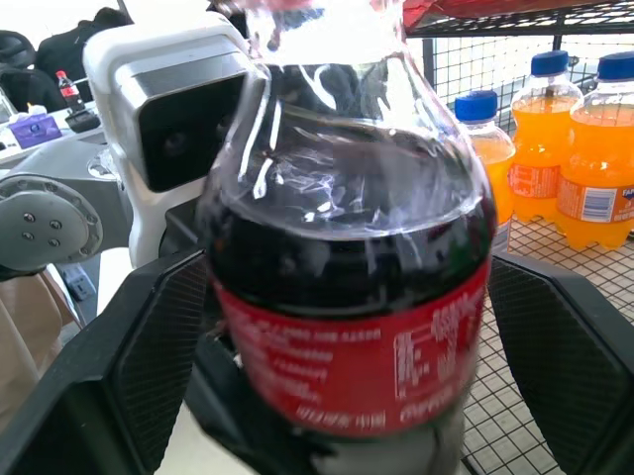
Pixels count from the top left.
Between the spot at pixel (175,306) and the spot at pixel (110,51), which is further from where the shot was taken?
=> the spot at pixel (110,51)
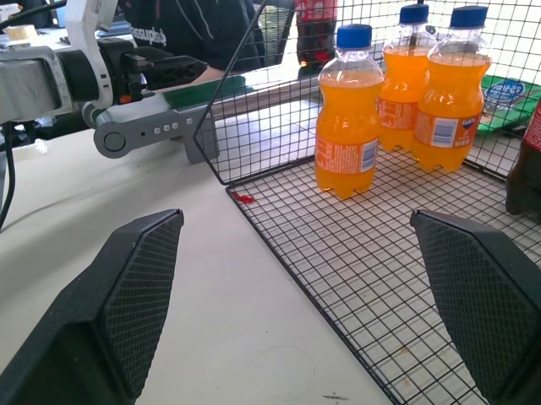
Between the spot at pixel (289,268) and the spot at pixel (459,106), which is further from where the shot was taken?
=> the spot at pixel (459,106)
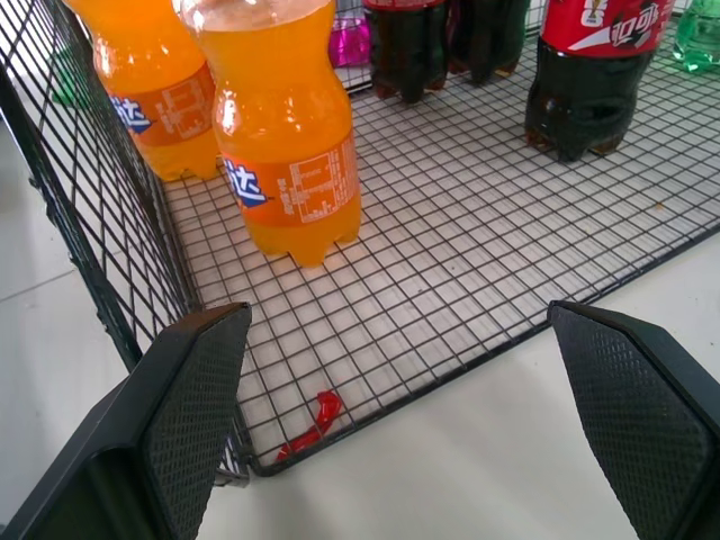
Between the spot at pixel (177,125) and the spot at pixel (421,71), which is further from where the shot was taken?
=> the spot at pixel (421,71)
